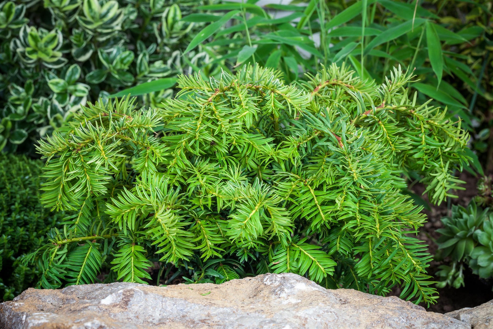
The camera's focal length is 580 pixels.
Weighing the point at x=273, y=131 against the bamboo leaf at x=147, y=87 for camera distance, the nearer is the point at x=273, y=131.
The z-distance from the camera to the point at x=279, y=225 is 54.9 cm.
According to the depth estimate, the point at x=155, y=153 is 57.1 cm from the camera.
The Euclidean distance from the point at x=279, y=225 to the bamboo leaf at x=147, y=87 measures 37.5 cm.
